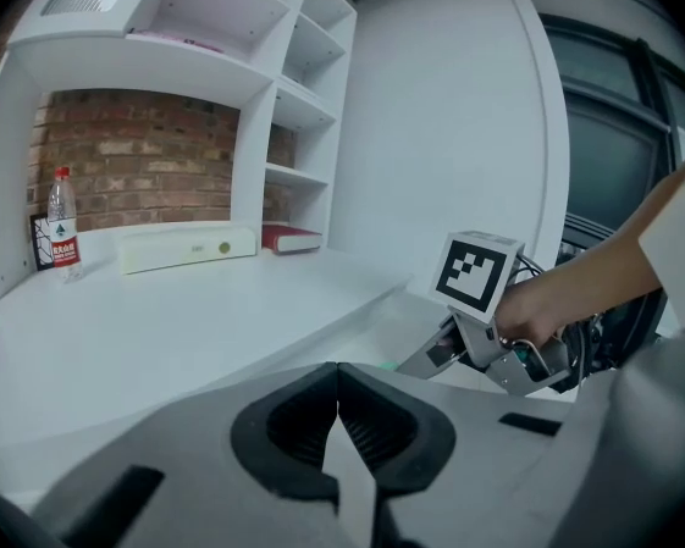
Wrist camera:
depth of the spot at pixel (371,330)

45 centimeters.

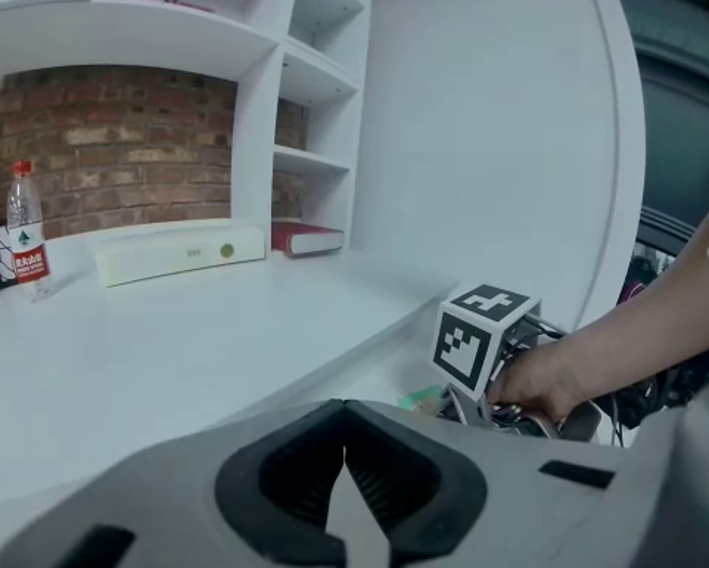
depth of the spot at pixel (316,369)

18 centimeters.

